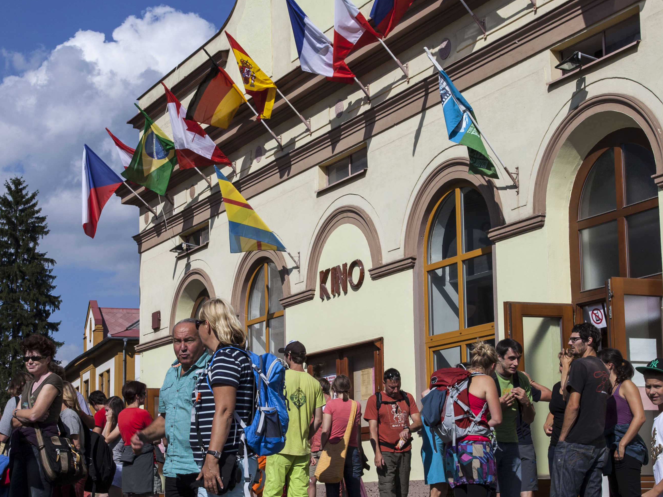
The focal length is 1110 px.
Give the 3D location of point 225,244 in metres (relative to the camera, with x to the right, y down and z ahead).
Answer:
(-2.20, -0.09, 23.05)

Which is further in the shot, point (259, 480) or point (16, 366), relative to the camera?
point (16, 366)

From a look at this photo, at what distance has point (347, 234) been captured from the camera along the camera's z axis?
730 inches

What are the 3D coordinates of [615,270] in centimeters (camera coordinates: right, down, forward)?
(342, 27, 1344)

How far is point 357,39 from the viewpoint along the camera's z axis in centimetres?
1686

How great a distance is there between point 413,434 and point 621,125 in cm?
486

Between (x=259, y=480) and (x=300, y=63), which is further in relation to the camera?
(x=300, y=63)

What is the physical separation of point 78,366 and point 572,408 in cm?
4214

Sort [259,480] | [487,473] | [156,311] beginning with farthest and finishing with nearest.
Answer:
[156,311]
[259,480]
[487,473]

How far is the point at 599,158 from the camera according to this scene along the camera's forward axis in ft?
45.2

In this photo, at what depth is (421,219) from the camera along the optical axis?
54.4 feet

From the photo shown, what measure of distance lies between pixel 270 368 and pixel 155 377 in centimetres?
1974

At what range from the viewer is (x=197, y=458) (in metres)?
6.41

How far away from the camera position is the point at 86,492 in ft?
38.7

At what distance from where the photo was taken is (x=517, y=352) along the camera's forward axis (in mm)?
10094

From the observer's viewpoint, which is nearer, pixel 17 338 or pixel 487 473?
pixel 487 473

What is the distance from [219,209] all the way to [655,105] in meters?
12.3

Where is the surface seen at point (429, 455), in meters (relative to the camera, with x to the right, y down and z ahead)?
(0.99, 2.11, 11.32)

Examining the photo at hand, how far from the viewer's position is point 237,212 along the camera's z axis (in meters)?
19.7

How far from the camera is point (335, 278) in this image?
18746mm

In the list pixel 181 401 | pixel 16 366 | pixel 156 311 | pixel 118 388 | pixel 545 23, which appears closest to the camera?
pixel 181 401

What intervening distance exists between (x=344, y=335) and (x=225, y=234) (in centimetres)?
559

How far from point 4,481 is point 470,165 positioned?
777cm
